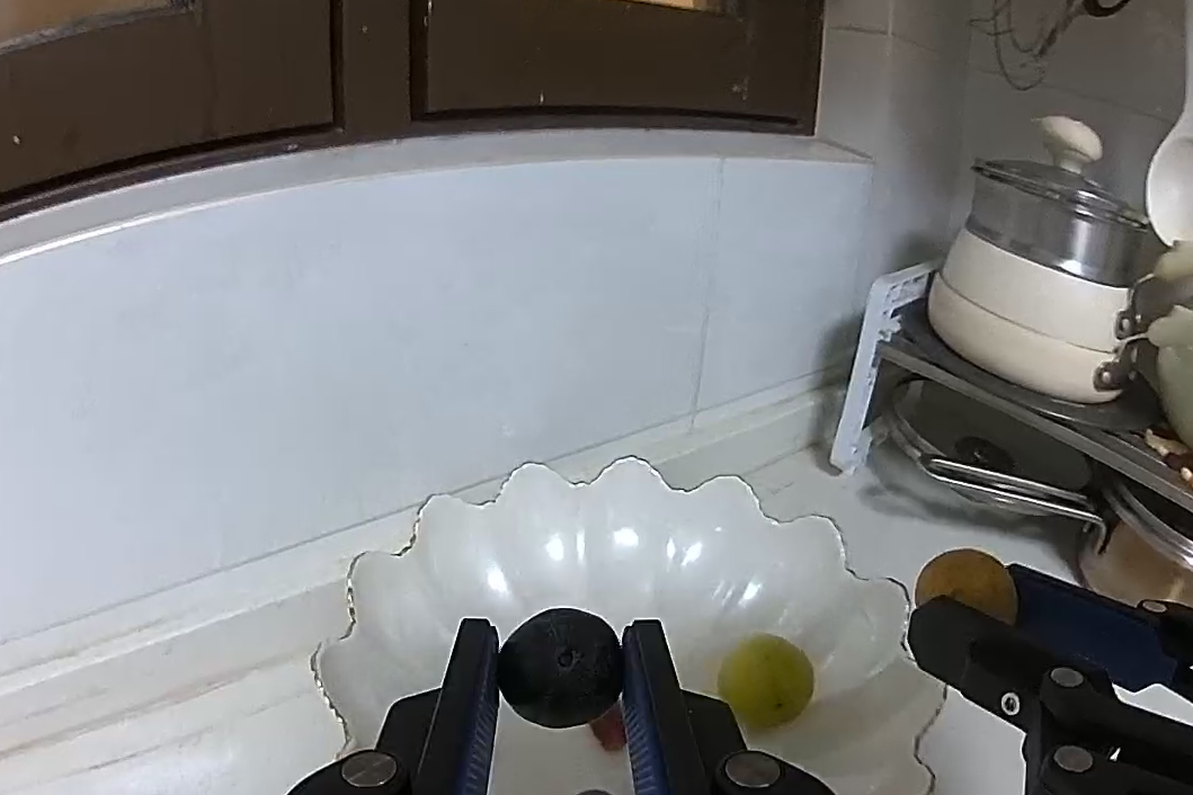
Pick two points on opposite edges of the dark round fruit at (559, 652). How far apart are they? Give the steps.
Actual size ~ 2.2 cm
Opposite edges: (559, 608), (559, 729)
Apparent size = 729 - 608 = 121 px
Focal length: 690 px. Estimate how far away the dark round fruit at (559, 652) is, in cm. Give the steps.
Depth = focal length * actual size / apparent size = 690 * 2.2 / 121 = 12.5 cm
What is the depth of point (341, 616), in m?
0.371
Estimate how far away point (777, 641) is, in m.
0.318
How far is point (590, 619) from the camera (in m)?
0.122
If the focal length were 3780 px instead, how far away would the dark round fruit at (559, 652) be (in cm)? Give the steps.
Depth = focal length * actual size / apparent size = 3780 * 2.2 / 121 = 68.7 cm
